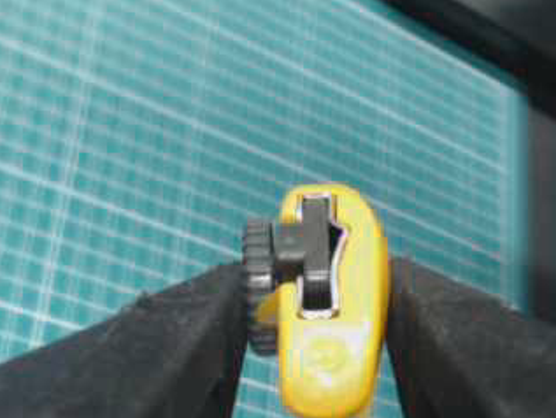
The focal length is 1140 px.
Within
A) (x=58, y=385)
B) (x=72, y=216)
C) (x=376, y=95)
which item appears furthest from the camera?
(x=376, y=95)

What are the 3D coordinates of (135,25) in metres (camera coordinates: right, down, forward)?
(-0.055, -0.070, 0.443)

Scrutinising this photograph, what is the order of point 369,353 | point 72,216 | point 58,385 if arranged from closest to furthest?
point 58,385, point 369,353, point 72,216

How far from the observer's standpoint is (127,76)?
17.06 inches

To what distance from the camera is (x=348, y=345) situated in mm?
137

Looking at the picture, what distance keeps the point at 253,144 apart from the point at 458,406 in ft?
1.168

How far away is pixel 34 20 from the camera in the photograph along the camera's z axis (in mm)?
412

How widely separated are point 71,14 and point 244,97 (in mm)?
81

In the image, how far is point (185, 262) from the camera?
421mm

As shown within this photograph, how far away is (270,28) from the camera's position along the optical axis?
0.490m

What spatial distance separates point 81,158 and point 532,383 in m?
0.323

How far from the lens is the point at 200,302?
123 millimetres

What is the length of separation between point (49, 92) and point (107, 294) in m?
0.075

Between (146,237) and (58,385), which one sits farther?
(146,237)

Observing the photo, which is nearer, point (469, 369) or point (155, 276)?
point (469, 369)

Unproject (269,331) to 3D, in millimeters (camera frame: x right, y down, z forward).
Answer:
(-1, 16, 145)

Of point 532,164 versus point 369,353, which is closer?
point 369,353

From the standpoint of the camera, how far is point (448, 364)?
4.51 inches

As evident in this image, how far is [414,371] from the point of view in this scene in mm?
132

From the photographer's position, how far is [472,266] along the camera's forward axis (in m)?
0.519

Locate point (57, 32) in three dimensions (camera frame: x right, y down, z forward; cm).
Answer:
(-8.0, -6.4, 41.7)

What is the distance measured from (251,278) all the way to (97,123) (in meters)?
0.287
